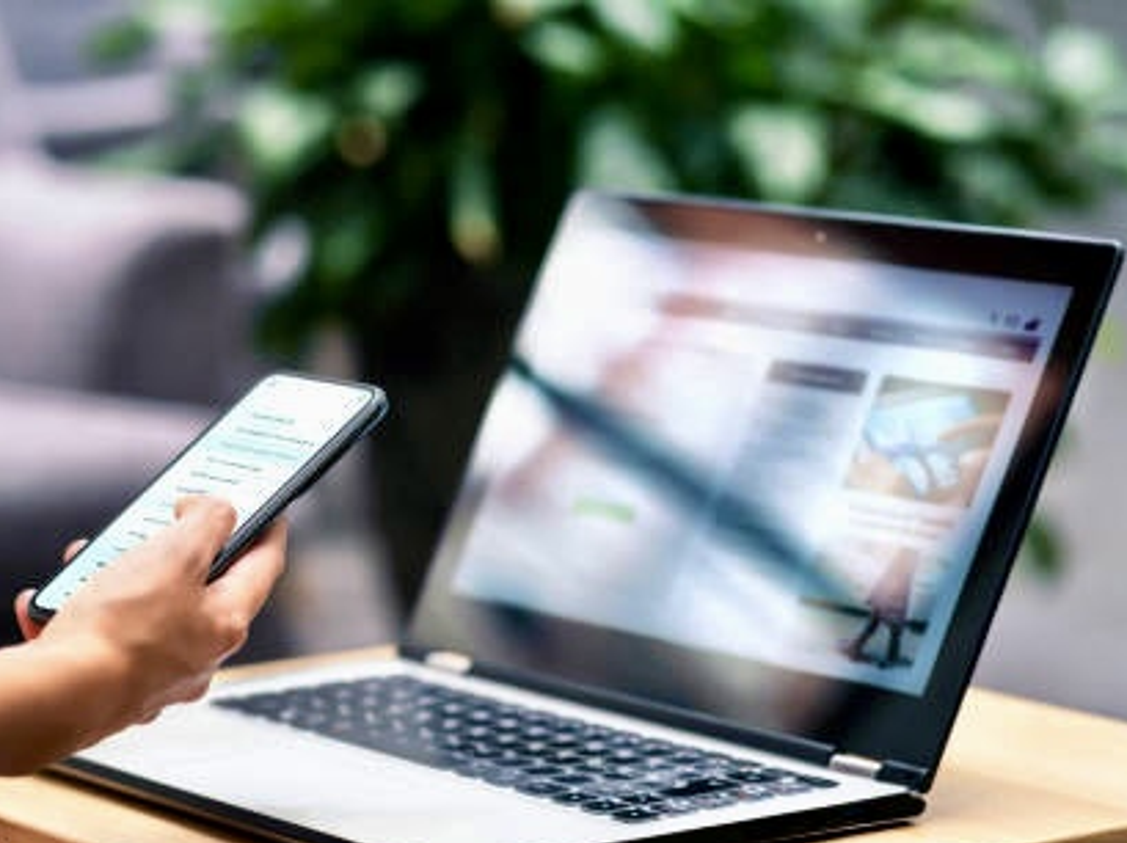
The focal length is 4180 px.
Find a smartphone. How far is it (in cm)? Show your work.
Position in the image: (238, 469)
Opposite edges: (31, 601), (376, 387)
Span in the image = sqrt((376 - 31)^2 + (601 - 387)^2) = 406 px
Real span ≈ 15.0 cm
Distance = focal length * real span / span in the image = 4180 * 15.0 / 406 = 154.4 cm
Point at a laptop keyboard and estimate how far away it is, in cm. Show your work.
Position in the image: (524, 747)
Opposite edges: (221, 698), (828, 786)
Span in the image = sqrt((828 - 221)^2 + (786 - 698)^2) = 613 px
Real span ≈ 23.2 cm
Distance = focal length * real span / span in the image = 4180 * 23.2 / 613 = 158.2 cm
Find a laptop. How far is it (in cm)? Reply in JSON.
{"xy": [676, 555], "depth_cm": 167.5}
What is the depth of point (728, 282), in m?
1.697
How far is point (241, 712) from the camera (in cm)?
167.4
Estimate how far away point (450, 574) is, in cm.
177.4
